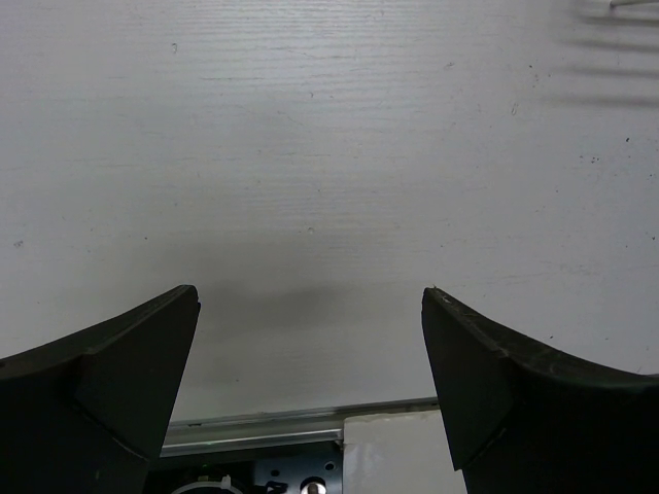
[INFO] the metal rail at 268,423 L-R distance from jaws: Left 3.3 cm.
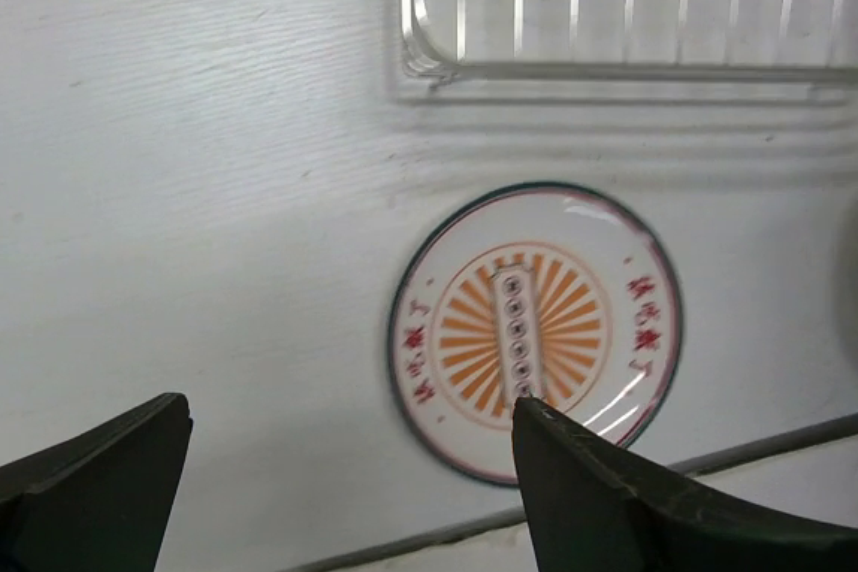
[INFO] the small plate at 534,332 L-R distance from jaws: Right 10.4 cm.
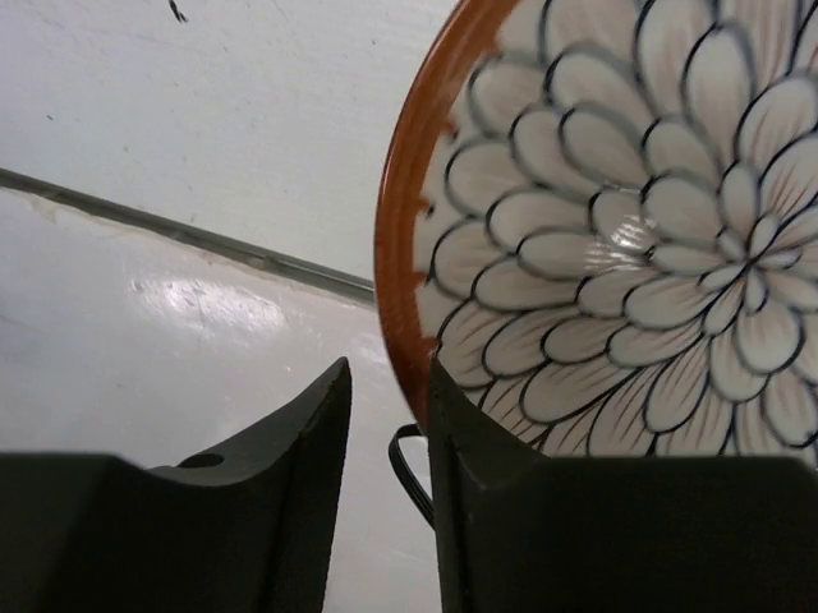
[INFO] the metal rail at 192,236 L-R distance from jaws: Left 11.8 cm.
